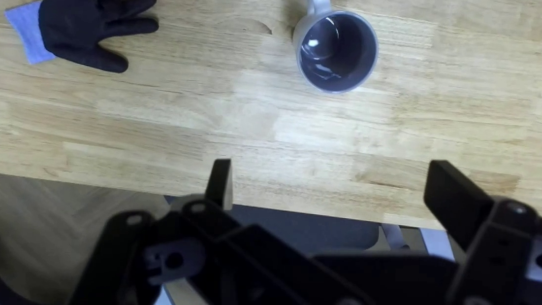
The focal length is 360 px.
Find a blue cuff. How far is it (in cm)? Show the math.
Location: (30, 30)
Edges: (22, 5), (37, 62)
Span in the image = sqrt((37 - 22)^2 + (62 - 5)^2) = 59 px
Actual span: about 7.3 cm
Depth = focal length * actual span / span in the image = 360 * 7.3 / 59 = 44.5 cm
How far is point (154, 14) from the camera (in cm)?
47.5
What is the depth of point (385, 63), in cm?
50.6
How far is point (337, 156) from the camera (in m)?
0.561
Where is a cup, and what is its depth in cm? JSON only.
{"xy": [339, 56], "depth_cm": 47.5}
